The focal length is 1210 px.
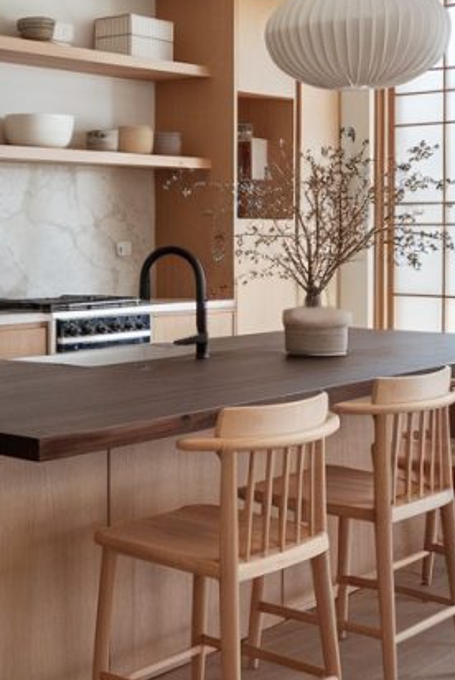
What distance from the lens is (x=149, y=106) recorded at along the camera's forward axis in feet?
20.2

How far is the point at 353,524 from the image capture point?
158 inches

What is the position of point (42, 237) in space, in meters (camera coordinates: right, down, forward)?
(-0.87, -0.48, 5.61)

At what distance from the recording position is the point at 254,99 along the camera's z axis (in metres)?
6.32

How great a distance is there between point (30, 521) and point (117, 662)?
0.52 meters

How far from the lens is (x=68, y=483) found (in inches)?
111

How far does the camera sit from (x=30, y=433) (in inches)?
87.7

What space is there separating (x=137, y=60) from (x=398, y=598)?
281 centimetres

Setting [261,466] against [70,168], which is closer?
[261,466]

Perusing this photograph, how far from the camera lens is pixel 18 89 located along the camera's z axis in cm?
546

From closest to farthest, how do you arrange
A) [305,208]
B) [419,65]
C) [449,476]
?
[449,476]
[419,65]
[305,208]

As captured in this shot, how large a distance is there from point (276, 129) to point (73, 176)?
121 cm

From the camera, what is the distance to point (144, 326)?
542cm

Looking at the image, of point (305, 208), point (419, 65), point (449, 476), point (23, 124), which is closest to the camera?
point (449, 476)

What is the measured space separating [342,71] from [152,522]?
1732 millimetres

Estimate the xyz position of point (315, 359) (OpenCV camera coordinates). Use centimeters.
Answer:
(26, 6, 374)

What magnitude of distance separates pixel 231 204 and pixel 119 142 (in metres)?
0.61

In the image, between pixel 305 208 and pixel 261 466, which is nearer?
pixel 261 466

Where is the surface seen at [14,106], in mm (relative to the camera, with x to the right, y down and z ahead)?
(-980, -1078, 5433)

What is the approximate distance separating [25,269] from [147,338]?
26.3 inches

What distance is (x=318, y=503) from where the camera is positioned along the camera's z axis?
107 inches

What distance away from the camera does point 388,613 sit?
3.01m
